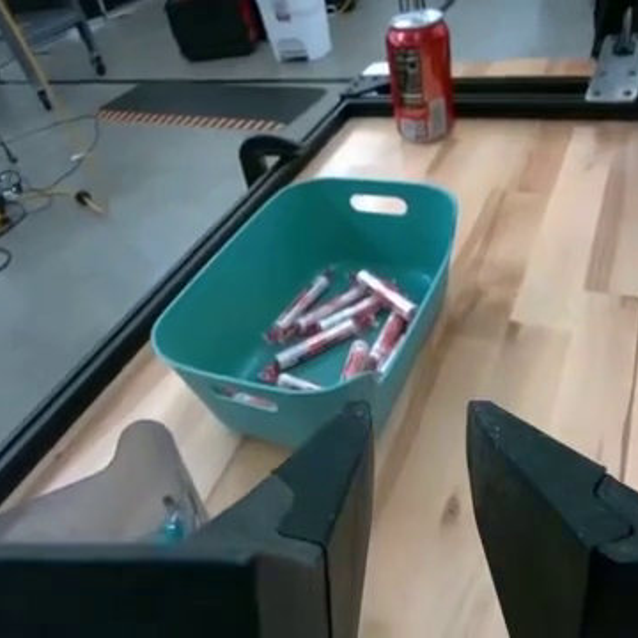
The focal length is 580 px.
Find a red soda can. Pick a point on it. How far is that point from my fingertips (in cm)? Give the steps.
Where the fingertips would meet: pixel (421, 424), depth ~ 11.0 cm
Red soda can: pixel (415, 71), depth ~ 58.0 cm
Forward = object depth - fingertip depth = 58.0 - 11.0 = 47.0 cm
Right of the fingertips ~ 3.8 cm
Down from the fingertips ~ -27.5 cm
Straight-line distance = sqrt(forward**2 + right**2 + down**2) = sqrt(47.0**2 + 3.8**2 + (-27.5)**2) = 54.6 cm
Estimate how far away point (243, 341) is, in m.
0.413
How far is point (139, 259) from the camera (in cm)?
224.6
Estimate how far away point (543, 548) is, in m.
0.071
